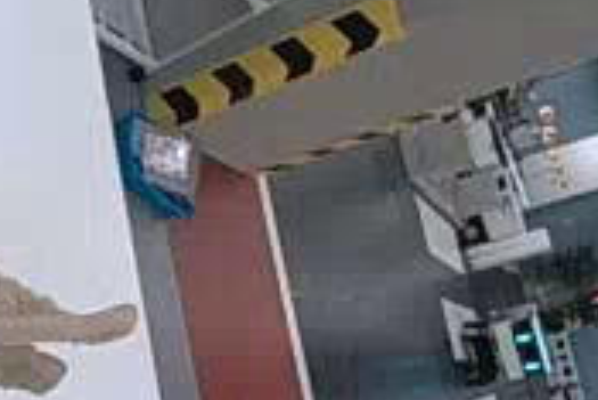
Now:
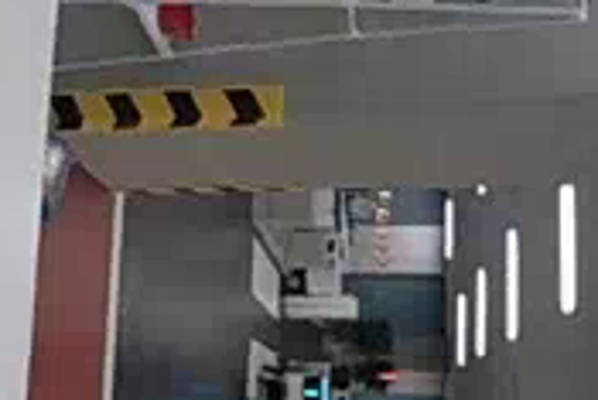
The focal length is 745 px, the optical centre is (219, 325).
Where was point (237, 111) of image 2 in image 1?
[350, 38]
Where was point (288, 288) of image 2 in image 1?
[467, 239]
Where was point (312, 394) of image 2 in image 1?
[526, 339]
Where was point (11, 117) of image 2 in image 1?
out of view
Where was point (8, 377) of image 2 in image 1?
[103, 260]
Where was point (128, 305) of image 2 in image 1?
[301, 290]
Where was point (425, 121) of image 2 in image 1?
out of view
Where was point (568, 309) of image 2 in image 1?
out of view
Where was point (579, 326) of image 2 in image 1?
out of view
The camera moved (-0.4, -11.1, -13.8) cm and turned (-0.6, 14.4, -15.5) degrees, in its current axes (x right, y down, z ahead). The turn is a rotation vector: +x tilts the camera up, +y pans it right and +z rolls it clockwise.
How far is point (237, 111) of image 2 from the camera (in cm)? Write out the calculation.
Match in image 1: (350, 38)
Lens distortion: small
Without the rotation = (350, 38) rotated by (0.6, -14.4, 15.5) degrees = (235, 56)
Parallax in y = 56 - 111 = -55 px
Pixels from centre = 56 - 325 = -269 px
Depth = (focal length * move down - pixels from centre * move ahead) / parallax = (745 * (-11.1) - (-269) * (-13.8)) / (-55) = (-8269.5 - 3712.2) / (-55) = -11981.7 / (-55) = 217.8 cm
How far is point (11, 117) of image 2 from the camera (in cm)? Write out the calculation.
Match in image 1: out of view, so can't triangulate
Estimated depth ≈ 54.3 cm
